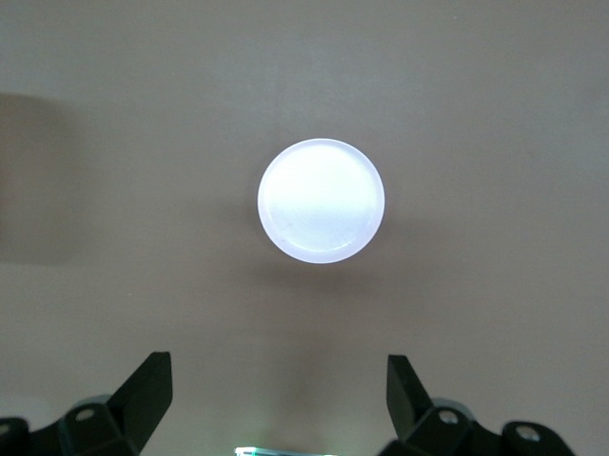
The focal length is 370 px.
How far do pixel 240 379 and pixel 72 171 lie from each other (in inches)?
16.82

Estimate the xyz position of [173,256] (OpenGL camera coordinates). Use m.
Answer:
(-0.211, -0.042, -0.581)

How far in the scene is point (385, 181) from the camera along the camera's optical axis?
547 mm

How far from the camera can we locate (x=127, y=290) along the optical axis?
0.595 metres

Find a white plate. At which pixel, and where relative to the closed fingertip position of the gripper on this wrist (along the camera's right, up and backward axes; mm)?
[321,200], offset (32, 103, -389)

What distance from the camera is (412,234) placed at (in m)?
0.564

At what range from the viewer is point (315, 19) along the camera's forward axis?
1.641 feet

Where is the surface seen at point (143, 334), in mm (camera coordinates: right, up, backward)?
(-274, -177, -612)

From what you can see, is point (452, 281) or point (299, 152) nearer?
point (299, 152)

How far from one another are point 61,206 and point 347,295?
469 mm

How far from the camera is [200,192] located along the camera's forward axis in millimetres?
557

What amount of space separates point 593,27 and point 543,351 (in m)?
0.488

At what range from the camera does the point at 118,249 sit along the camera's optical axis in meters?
0.580

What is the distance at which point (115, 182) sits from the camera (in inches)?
21.91

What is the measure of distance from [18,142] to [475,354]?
2.589 ft

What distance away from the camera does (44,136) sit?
0.543 meters

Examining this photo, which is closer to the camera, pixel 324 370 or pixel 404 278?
pixel 404 278
